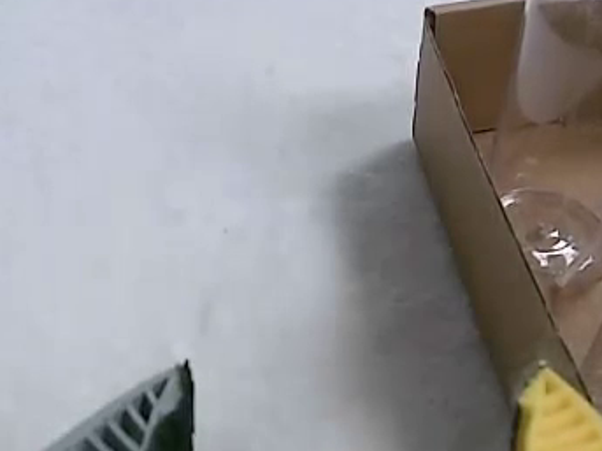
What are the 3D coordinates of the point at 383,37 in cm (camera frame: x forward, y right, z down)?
(34.8, 3.6, -8.2)

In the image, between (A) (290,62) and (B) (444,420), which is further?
(A) (290,62)

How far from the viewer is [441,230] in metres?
0.280

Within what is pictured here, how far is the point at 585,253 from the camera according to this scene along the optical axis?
0.843ft

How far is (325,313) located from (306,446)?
0.046 metres

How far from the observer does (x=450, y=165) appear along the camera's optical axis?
260mm

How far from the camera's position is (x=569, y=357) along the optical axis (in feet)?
0.612

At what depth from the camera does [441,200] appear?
27.7 cm

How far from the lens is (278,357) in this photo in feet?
0.817

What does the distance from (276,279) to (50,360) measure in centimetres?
7.9

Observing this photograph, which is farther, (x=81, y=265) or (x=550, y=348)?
(x=81, y=265)

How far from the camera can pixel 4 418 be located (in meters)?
0.239

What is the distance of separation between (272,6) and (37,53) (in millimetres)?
109

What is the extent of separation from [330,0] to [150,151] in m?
0.119

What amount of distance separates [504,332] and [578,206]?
0.046 m

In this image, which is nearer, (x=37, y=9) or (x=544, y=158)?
(x=544, y=158)

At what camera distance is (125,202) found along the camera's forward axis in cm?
29.3

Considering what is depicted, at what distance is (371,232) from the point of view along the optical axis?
0.280 meters

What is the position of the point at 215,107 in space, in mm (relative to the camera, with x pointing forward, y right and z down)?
(324, -35, -48)

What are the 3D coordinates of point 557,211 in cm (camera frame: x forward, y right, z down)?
(24.7, 7.8, -0.4)

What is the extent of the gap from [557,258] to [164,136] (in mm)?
155
